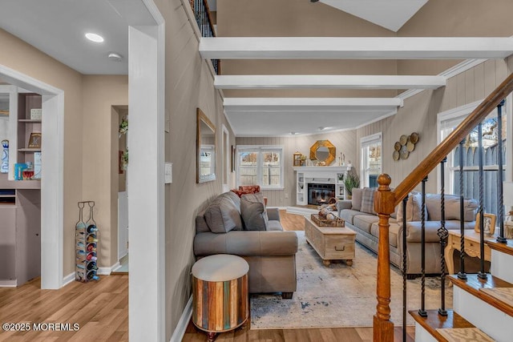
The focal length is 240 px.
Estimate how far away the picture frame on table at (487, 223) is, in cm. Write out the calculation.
Endpoints: (486, 213), (486, 235)
Physical size ≈ 22.2 cm
Size in pixels = 235 - 213 = 22 px
Distance from the camera = focal length · physical size / size in pixels = 240 · 22.2 / 22 = 242.2 cm
